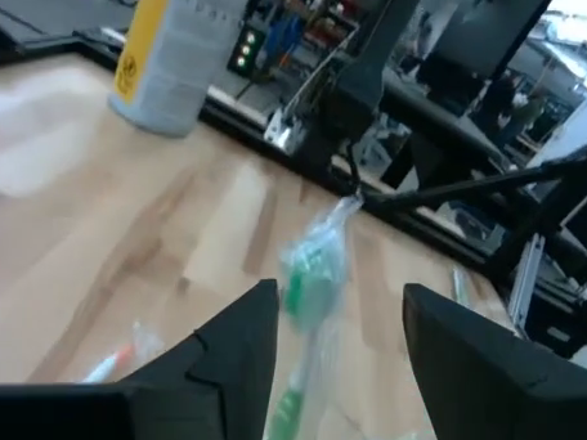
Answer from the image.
Of the two, the point at <188, 360> and the point at <299, 182>, which is closest to the camera?
=> the point at <188, 360>
Of the two, the point at <339, 119> and the point at <349, 304>, which is closest to the camera?
=> the point at <349, 304>
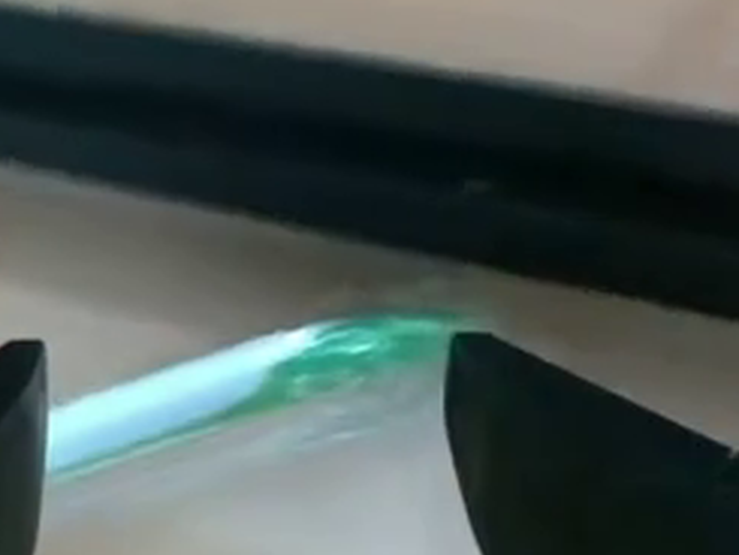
Of the two, the wrapped toothbrush located at <209, 396> and the point at <496, 475>, which is closest to the camera?
=> the point at <496, 475>
Of the two, the point at <19, 375> and the point at <73, 194>, which is closest to the camera?
=> the point at <19, 375>
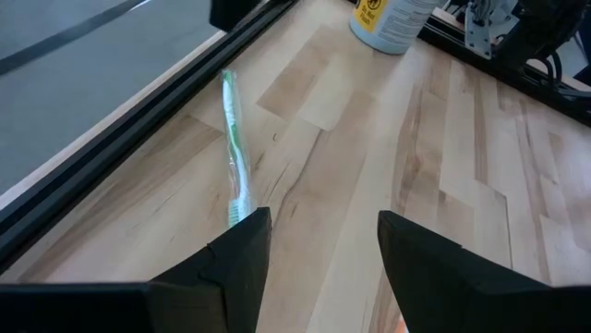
Of the two, the green toothbrush located at <236, 155> and the point at <570, 106>, which is closest to the camera?
=> the green toothbrush located at <236, 155>
Of the two, the point at <324, 284> and the point at <340, 78>, which is closest to the camera?
=> the point at <324, 284>
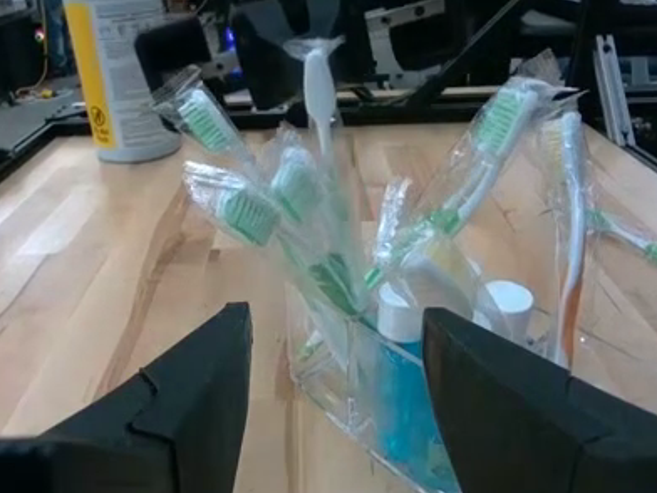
Of the two, the point at <324, 441> and the point at <523, 416>, which is closest to the camera?
=> the point at <523, 416>
Of the two, the point at <212, 467> and the point at <76, 337>, which is closest to the camera?
=> the point at <212, 467>
